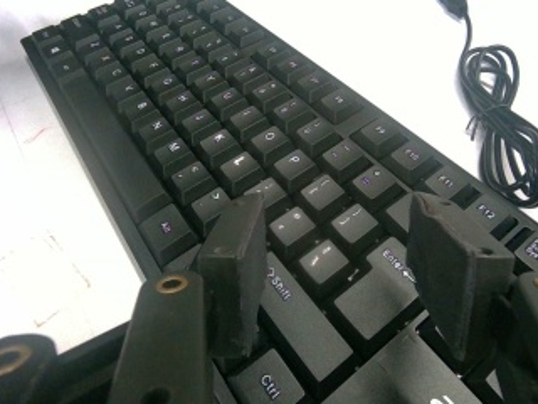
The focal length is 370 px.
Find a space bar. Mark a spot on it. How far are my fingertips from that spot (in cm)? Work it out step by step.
Where the fingertips would meet: pixel (334, 222), depth ≈ 11.2 cm
Space bar: pixel (138, 187), depth ≈ 15.6 cm
Ahead = object depth - fingertip depth = 15.6 - 11.2 = 4.4 cm
Right of the fingertips ≈ -8.0 cm
Down from the fingertips ≈ -1.2 cm
Distance = √(ahead² + right² + down²) = √(4.4² + (-8.0)² + (-1.2)²) = 9.2 cm
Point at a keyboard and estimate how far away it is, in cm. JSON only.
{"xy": [207, 118], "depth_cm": 17.6}
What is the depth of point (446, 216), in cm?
8.4
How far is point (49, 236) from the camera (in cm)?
16.6
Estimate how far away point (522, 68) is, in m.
0.225
